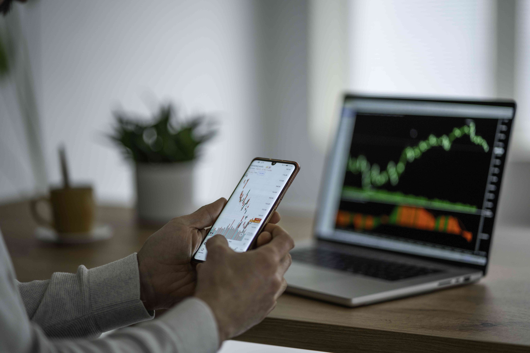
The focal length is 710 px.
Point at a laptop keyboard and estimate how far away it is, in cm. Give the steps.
Position in the image: (361, 264)
Edges: (291, 254), (441, 271)
Span in the image = sqrt((441 - 291)**2 + (271 - 254)**2) = 151 px
True span ~ 22.2 cm
Distance = focal length * true span / span in the image = 710 * 22.2 / 151 = 104.4 cm
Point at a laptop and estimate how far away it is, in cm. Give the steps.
Position in the image: (404, 199)
Edges: (321, 299), (488, 100)
Span in the image = sqrt((488 - 321)**2 + (299 - 100)**2) = 260 px
True span ~ 39.5 cm
Distance = focal length * true span / span in the image = 710 * 39.5 / 260 = 107.9 cm
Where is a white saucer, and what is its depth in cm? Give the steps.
Position in the image: (74, 236)
Edges: (35, 236), (112, 234)
Span in the image = sqrt((112 - 35)**2 + (236 - 234)**2) = 77 px
True span ~ 13.6 cm
Distance = focal length * true span / span in the image = 710 * 13.6 / 77 = 125.4 cm
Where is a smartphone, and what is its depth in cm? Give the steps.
Position in the image: (251, 204)
Edges: (202, 261), (286, 161)
Span in the image = sqrt((286 - 202)**2 + (261 - 161)**2) = 131 px
True span ~ 16.7 cm
Distance = focal length * true span / span in the image = 710 * 16.7 / 131 = 90.5 cm
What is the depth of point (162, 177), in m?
1.329
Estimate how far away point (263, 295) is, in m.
0.772
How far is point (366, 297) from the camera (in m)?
0.889
